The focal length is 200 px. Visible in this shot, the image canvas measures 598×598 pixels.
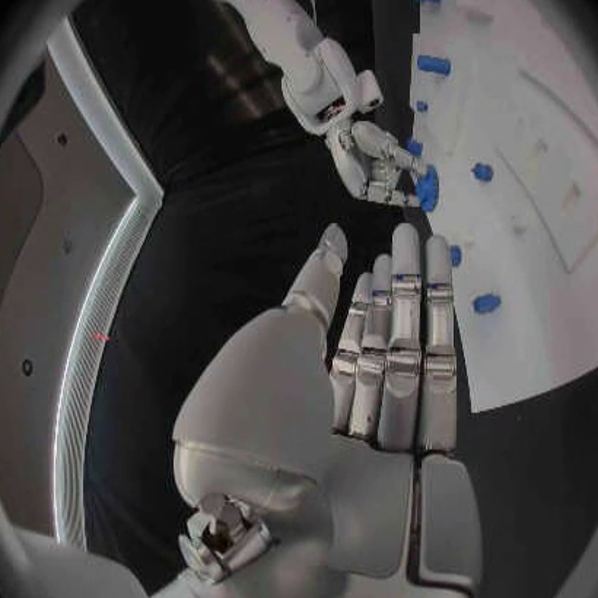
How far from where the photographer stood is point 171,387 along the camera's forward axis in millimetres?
731

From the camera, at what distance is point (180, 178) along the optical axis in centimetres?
135.3

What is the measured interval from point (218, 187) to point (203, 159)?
0.288 metres

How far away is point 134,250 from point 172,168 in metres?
0.588

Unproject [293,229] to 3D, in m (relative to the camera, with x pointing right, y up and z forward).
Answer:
(-0.025, 0.264, 0.933)

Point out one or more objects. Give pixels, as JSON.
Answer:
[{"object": "gear", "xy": [428, 187]}]

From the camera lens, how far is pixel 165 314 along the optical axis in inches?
34.81

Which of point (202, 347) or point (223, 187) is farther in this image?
point (223, 187)

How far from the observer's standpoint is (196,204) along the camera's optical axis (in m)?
1.199

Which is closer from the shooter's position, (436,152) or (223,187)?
(436,152)

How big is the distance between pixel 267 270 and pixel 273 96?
0.907 meters

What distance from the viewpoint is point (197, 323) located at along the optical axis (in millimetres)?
830

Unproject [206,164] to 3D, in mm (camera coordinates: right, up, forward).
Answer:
(-696, 818, 1297)

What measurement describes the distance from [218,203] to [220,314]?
2.100 ft

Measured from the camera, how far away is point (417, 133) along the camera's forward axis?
226 mm

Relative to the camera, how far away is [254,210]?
1.041 meters

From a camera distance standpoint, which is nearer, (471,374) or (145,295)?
(471,374)

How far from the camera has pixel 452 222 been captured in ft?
0.623
